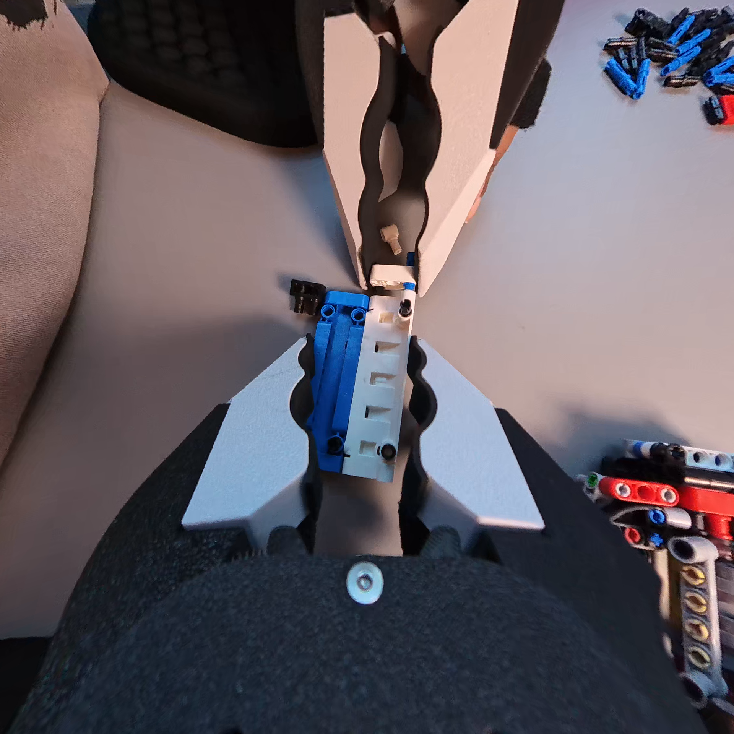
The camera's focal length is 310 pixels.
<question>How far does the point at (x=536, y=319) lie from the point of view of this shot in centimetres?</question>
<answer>16</answer>
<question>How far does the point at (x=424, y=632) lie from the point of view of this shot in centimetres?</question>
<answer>4</answer>
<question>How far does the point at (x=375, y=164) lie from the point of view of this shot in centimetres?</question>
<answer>14</answer>
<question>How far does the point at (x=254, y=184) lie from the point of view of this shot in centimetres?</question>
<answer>18</answer>
